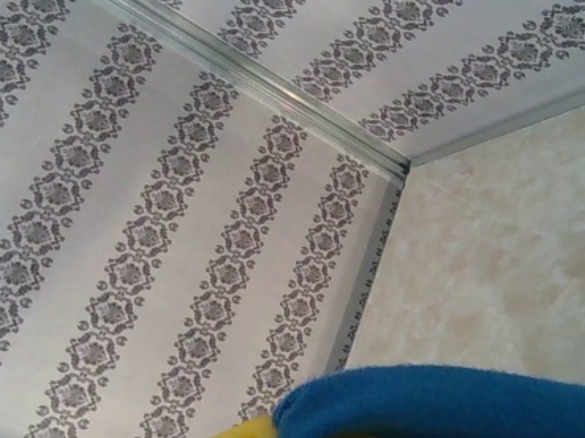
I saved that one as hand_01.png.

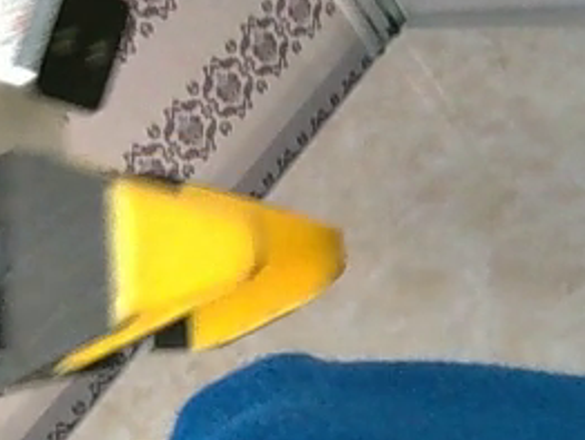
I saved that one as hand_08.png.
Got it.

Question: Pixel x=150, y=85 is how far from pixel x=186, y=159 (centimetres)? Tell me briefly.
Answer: Best guess: 8.4 centimetres.

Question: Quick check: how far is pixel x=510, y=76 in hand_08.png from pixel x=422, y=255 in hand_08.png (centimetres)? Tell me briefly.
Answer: Roughly 19.0 centimetres.

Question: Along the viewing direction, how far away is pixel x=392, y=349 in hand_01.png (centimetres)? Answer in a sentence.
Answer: I'd say 69.4 centimetres.

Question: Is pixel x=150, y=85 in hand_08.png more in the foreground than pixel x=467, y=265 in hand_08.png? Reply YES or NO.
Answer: NO

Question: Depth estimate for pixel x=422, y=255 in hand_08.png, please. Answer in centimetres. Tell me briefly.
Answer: Estimated at 66.8 centimetres.

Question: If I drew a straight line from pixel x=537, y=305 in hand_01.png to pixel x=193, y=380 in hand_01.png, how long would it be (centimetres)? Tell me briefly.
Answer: ~47.7 centimetres

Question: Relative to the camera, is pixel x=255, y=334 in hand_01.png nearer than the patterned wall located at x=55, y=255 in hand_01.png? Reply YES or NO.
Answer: NO

